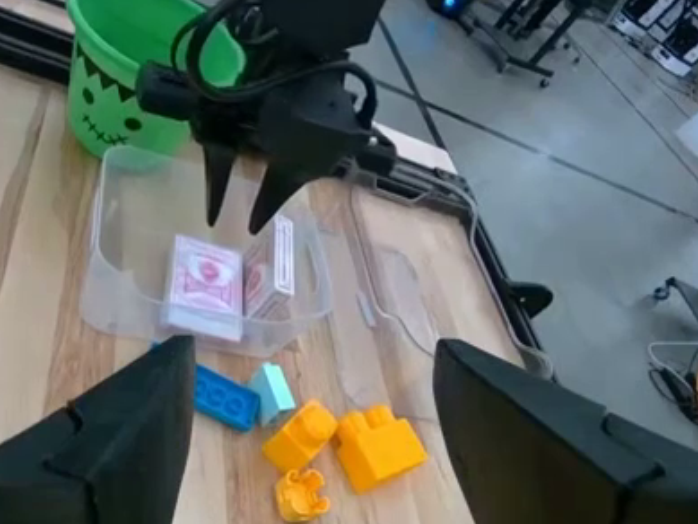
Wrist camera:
<question>What's nearer the camera in this picture, point (397, 185) or point (526, 96)?</question>
<answer>point (397, 185)</answer>
<question>how far away is point (526, 96) from point (397, 185)
Measure in meters. Digits only.</question>
<answer>4.530</answer>
<question>how far away is point (79, 157) from the camera in this shot
Measure in meters. Digits only.</question>
<answer>0.539</answer>
<question>What's the depth of point (652, 227) in this frame? Measure in meters. Digits only.</question>
<answer>4.401</answer>
<question>Measure point (652, 227) to point (548, 408), straight line. Measure in meters. Digits only.</question>
<answer>4.794</answer>
<question>Range to point (549, 397)? Measure in meters. Digits only.</question>
<answer>0.084</answer>
